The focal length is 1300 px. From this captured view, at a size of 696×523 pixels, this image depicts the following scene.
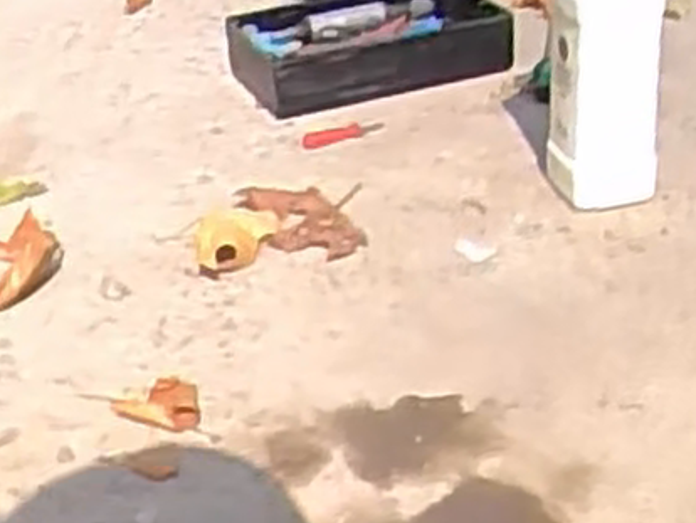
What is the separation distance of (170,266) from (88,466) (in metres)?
0.254

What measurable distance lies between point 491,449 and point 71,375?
0.338 metres

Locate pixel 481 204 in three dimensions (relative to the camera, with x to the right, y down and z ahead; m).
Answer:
(0.119, -0.051, 1.173)

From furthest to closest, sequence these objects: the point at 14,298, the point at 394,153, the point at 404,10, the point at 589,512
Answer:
the point at 404,10
the point at 394,153
the point at 14,298
the point at 589,512

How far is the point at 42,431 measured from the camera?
3.150 ft

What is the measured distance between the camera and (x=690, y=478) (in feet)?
2.793

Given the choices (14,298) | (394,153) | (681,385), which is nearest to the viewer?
(681,385)

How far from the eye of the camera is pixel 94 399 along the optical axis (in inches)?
38.52

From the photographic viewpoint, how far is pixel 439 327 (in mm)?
1033

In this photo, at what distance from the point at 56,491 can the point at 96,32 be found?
0.922 m

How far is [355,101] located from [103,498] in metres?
0.606

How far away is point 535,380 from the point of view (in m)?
0.951

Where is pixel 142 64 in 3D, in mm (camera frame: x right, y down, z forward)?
(-250, -239, 1561)

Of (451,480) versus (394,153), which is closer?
(451,480)

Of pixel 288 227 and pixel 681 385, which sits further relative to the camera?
pixel 288 227

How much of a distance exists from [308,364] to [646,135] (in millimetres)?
354

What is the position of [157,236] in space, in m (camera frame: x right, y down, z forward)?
(-0.175, -0.023, 1.185)

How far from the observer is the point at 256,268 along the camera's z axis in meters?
1.110

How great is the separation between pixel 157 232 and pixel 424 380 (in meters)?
0.344

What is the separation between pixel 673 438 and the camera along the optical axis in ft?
2.900

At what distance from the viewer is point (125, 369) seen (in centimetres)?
100.9

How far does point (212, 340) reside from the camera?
1.041 m
